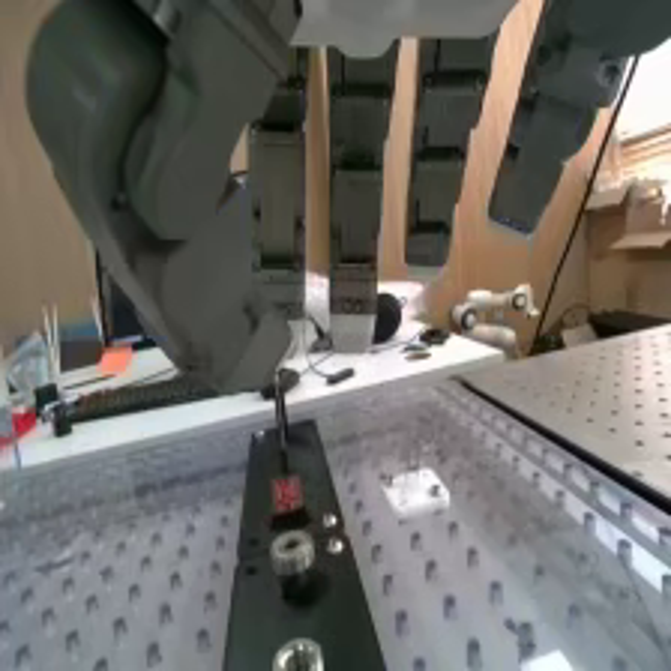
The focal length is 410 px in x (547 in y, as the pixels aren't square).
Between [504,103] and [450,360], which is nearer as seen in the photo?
[450,360]

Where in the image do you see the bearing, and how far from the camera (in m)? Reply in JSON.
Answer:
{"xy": [295, 555], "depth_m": 0.212}

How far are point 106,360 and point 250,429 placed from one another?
777 mm

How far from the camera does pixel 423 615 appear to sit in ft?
0.650

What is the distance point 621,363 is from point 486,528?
0.325m

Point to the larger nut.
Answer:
[301,654]

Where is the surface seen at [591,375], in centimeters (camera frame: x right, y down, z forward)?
(27.8, 3.4, 45.0)

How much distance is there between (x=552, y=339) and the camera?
300.8 centimetres

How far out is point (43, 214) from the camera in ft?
8.432

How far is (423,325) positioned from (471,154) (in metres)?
1.947

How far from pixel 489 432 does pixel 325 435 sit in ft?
0.521

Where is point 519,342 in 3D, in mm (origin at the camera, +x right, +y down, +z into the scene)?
(1328, 47, 3021)

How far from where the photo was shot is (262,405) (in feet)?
2.583

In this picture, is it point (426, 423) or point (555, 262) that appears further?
point (555, 262)

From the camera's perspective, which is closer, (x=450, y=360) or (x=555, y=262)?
(x=450, y=360)

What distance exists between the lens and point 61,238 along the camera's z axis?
2593 mm

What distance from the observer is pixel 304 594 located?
0.211 m

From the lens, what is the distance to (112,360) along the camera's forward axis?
3.485ft

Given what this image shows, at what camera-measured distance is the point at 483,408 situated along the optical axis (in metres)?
0.412
